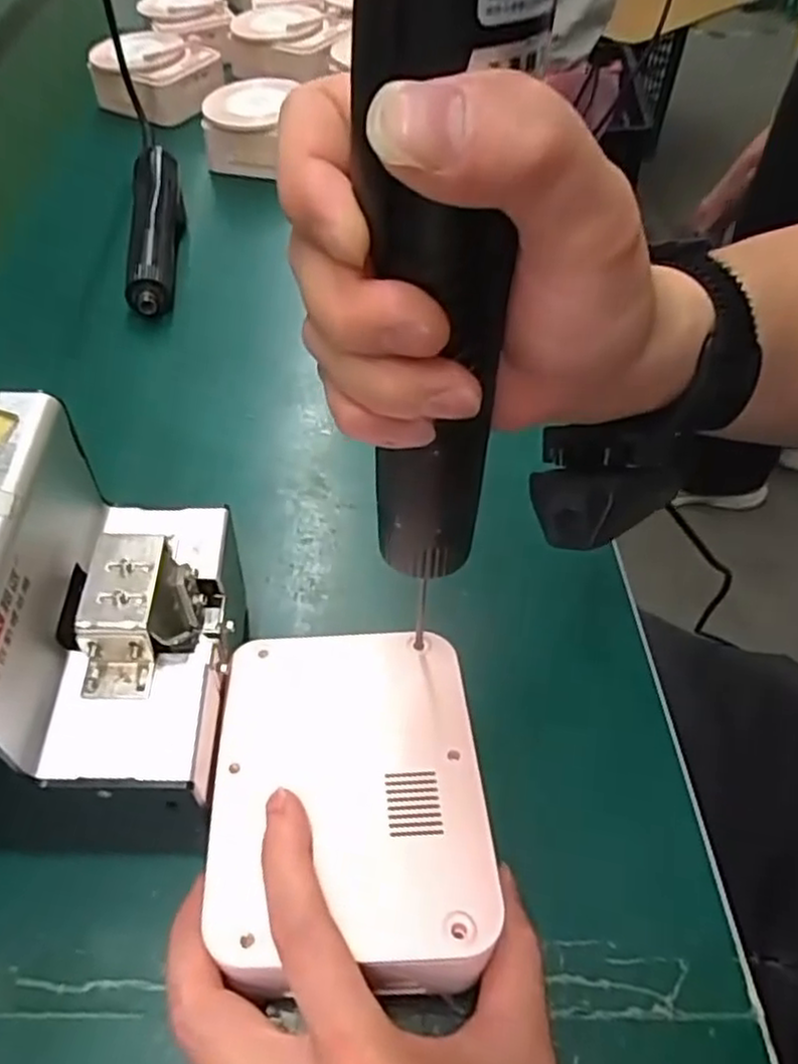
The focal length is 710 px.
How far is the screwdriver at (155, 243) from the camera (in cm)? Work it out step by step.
Edge pixels: (161, 146), (149, 319)
Real span across the view ≈ 14.2 cm
Span in the image = √((161 − 149)² + (319 − 146)²) = 173 px
Depth = focal length × real span ÷ span in the image = 710 × 14.2 ÷ 173 = 58.3 cm
